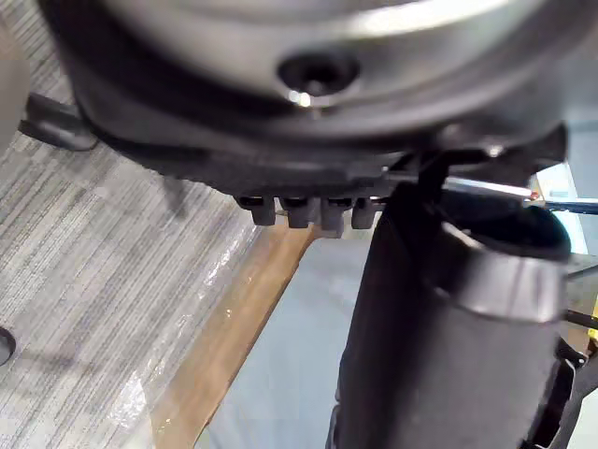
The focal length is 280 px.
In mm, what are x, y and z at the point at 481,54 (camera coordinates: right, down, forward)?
(24, -26, 39)

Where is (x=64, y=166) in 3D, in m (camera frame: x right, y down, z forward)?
(-0.441, -0.131, 0.498)

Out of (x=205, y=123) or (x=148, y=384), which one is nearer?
(x=205, y=123)

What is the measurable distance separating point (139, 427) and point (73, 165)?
0.64 meters

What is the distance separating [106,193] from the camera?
0.54 metres

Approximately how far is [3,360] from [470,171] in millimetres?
787

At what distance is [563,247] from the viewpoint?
4.4 cm

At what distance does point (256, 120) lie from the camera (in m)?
0.04

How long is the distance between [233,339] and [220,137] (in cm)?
57.2

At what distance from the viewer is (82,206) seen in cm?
52.7

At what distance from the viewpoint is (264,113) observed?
45 mm

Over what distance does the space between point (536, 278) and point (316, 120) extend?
0.135ft

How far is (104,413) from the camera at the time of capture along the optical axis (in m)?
0.65

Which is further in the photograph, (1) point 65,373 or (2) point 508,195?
(1) point 65,373

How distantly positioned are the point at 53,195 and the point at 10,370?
358 millimetres

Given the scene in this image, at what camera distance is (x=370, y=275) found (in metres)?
0.06

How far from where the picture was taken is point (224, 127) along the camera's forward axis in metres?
0.05

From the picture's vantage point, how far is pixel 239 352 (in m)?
0.53

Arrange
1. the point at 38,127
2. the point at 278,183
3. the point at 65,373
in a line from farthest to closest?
1. the point at 65,373
2. the point at 38,127
3. the point at 278,183

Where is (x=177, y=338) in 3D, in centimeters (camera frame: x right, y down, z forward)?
(-32.1, 23.3, 66.8)

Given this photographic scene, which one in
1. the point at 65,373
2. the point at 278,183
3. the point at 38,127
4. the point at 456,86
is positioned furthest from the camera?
the point at 65,373

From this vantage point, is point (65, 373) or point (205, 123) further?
point (65, 373)

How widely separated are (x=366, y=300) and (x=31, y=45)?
673 millimetres
